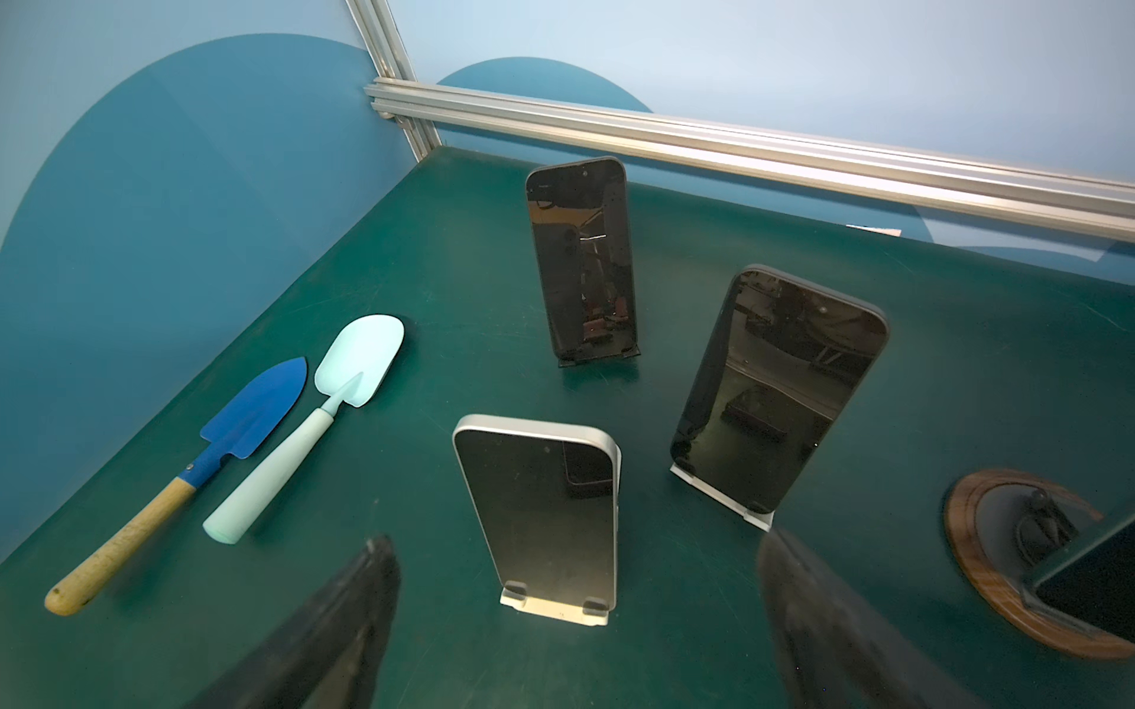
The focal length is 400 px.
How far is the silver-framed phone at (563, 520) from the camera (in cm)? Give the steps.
Actual size ≈ 7.1 cm
Edges: (479, 518), (618, 522)
Apparent size = sqrt((618 - 479)^2 + (522 - 518)^2) = 139 px
Distance from the camera = focal length * actual size / apparent size = 400 * 7.1 / 139 = 20.4 cm
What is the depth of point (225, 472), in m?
0.338
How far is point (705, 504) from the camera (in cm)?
28.1
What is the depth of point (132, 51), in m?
0.337
